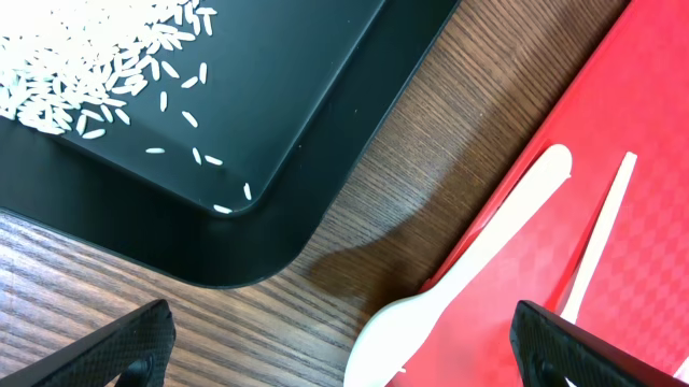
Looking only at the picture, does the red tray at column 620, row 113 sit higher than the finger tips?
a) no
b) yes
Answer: b
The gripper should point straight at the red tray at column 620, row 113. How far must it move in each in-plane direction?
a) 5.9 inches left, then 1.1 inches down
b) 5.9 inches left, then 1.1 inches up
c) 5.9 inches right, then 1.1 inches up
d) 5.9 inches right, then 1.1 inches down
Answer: c
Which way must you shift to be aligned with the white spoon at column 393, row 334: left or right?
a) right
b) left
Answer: a
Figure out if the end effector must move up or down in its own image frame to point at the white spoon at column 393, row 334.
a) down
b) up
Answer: a
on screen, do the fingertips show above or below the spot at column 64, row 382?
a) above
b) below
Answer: a
